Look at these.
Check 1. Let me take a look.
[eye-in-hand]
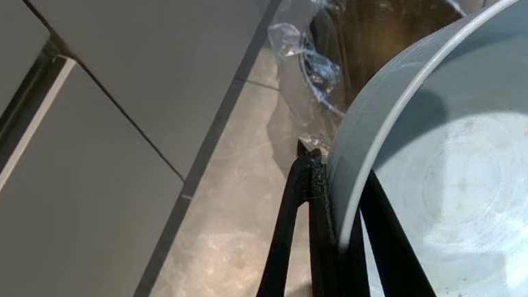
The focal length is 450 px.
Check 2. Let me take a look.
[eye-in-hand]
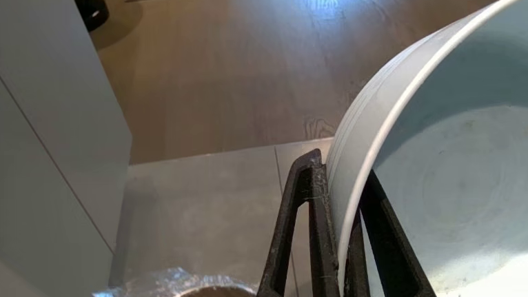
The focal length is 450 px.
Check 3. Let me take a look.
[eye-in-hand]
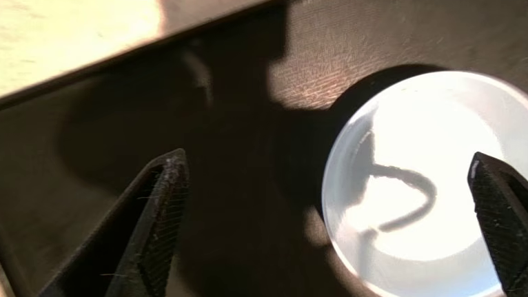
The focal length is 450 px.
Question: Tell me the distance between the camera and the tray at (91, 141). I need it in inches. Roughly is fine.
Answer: 11

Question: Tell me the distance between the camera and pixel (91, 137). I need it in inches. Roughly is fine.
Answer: 11

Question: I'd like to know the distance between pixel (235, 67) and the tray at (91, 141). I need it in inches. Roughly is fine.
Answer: 4

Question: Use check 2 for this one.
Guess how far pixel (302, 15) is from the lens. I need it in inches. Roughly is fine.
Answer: 67

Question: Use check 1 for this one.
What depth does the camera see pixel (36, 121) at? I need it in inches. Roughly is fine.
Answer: 14

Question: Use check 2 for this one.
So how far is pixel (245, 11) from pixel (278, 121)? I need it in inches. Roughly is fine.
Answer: 26

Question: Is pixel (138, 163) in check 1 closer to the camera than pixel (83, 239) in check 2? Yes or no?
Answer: yes

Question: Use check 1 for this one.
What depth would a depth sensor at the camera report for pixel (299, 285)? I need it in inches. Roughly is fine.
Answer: 27

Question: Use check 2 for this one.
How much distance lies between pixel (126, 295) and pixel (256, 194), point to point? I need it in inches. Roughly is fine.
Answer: 21

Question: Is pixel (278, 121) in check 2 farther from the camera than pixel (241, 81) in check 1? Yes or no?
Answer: yes

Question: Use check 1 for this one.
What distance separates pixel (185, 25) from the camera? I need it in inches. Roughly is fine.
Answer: 21

